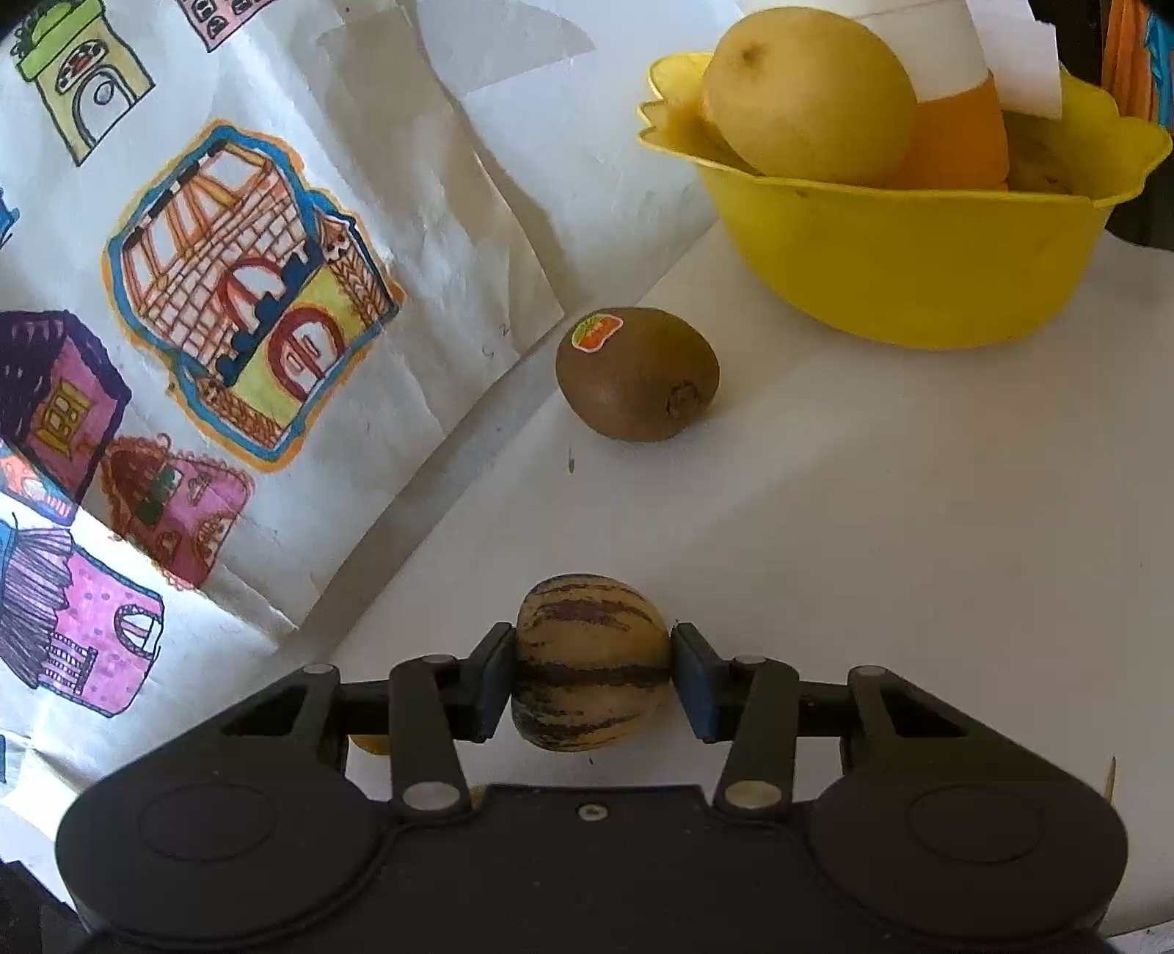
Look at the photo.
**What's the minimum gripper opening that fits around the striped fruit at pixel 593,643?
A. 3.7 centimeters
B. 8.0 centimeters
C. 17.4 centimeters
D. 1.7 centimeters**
A

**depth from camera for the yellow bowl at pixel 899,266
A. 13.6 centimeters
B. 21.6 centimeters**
A

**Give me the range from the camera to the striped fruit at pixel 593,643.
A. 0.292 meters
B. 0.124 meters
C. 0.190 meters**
B

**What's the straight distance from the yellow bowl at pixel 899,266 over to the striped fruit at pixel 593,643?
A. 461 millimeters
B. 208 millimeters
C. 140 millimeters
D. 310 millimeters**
C

